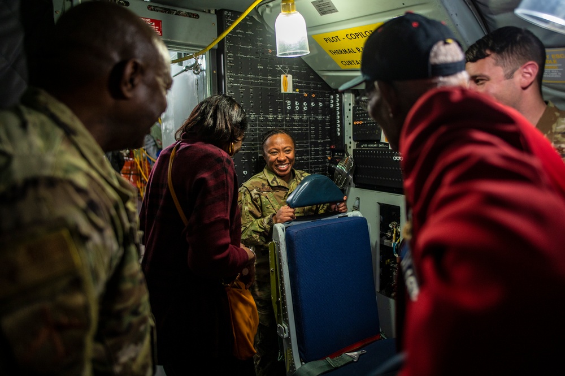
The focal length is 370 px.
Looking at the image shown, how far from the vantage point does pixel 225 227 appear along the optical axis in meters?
1.72

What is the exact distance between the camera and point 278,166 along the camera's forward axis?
322 cm

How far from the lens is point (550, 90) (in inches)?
90.8

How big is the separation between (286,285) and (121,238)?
1644mm

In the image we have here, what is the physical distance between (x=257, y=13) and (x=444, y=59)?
2.71 metres

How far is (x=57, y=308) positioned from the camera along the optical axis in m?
0.60

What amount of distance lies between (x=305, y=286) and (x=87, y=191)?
179 cm

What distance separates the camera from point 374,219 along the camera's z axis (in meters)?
3.36

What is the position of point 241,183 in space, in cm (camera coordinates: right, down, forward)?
(-37, -4, 331)

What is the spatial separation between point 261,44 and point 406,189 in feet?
9.58

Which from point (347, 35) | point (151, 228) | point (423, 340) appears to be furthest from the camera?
point (347, 35)

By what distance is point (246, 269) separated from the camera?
2.13 m

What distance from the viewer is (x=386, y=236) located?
330 centimetres

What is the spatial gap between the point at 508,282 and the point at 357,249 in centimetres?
208

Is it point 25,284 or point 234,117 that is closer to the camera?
point 25,284

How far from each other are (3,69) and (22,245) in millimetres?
1311

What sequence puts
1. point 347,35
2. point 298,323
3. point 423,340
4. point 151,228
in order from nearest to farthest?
point 423,340 → point 151,228 → point 298,323 → point 347,35

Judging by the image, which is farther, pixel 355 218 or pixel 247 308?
pixel 355 218

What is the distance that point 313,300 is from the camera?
2.30 m

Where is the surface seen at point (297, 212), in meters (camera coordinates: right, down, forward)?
(0.12, 0.20, 3.05)

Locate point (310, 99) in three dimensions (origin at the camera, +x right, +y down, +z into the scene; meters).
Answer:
(0.28, -0.88, 3.69)

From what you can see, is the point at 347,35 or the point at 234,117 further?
the point at 347,35

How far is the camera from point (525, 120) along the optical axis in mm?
729
